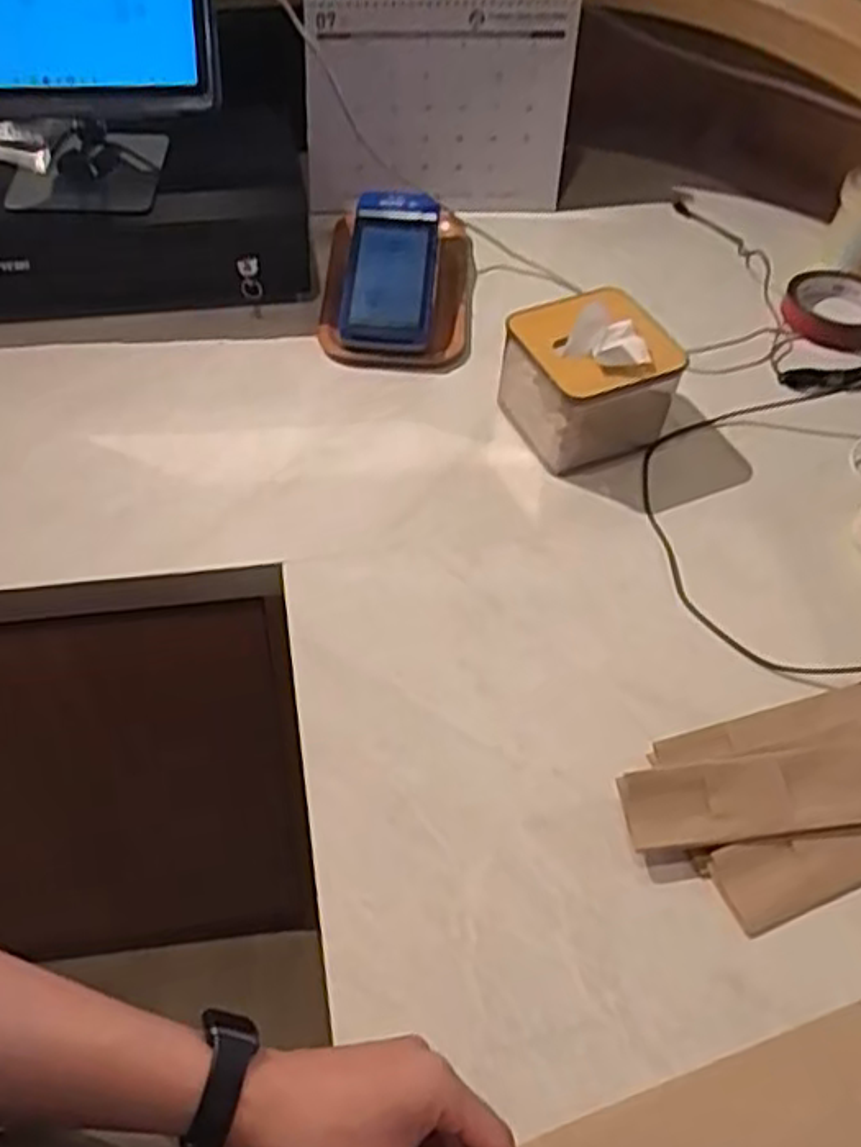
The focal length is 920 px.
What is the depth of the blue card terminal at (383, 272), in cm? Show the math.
Opposite edges: (401, 192), (380, 353)
Physical size ≈ 15.4 cm
Size in the image = √((401 - 380)² + (353 - 192)²) = 162 px
Distance = focal length · physical size / size in the image = 920 · 15.4 / 162 = 87.5 cm
